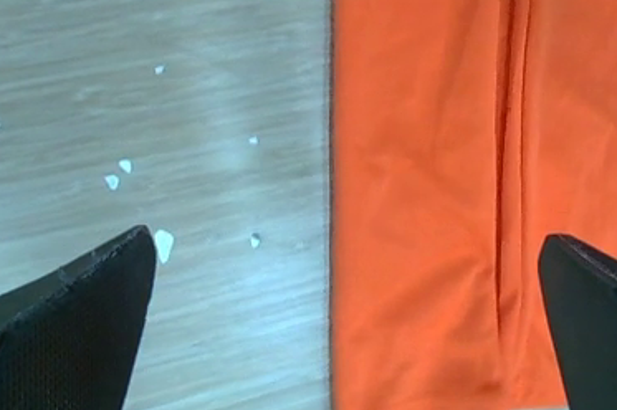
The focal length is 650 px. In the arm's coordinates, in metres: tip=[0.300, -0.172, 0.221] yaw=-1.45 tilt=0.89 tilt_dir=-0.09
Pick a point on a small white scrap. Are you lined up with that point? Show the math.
Small white scrap: at (169, 242)
Where the gripper would land if lowered vertically: (259, 194)
Offset right in the image ≈ -0.047 m
Offset up in the image ≈ -0.024 m
Image right, in the arm's axes = (cos(yaw), sin(yaw)) = (cos(-1.45), sin(-1.45)) = (0.121, -0.993)
Image up, in the arm's axes = (-sin(yaw), cos(yaw)) = (0.993, 0.121)
Move = offset right · image right + offset up · image up = -0.047 · (0.121, -0.993) + (-0.024) · (0.993, 0.121) = (-0.030, 0.044) m
New position = tip + move = (0.300, -0.172) + (-0.030, 0.044) = (0.270, -0.128) m
Distance to move = √((-0.030)² + 0.044²) = 0.053 m
Lined up (within 0.02 m)? 0.053 ≥ 0.02, so no
